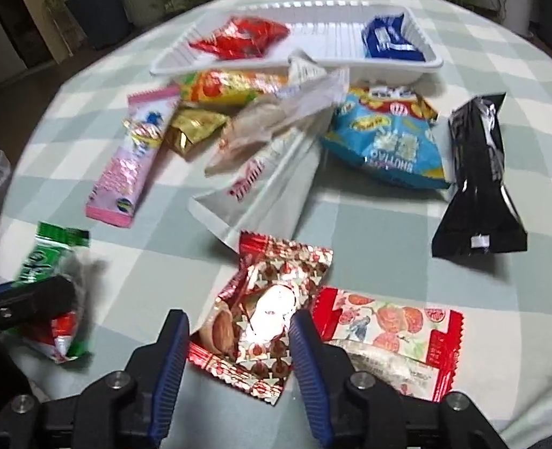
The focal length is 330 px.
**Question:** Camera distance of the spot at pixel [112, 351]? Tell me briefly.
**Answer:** Its depth is about 5.8 inches.

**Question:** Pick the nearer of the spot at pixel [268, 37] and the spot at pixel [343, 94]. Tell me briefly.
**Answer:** The spot at pixel [343, 94] is closer to the camera.

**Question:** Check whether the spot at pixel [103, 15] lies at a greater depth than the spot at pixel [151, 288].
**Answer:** yes

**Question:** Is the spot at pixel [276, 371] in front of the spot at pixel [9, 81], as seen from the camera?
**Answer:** yes

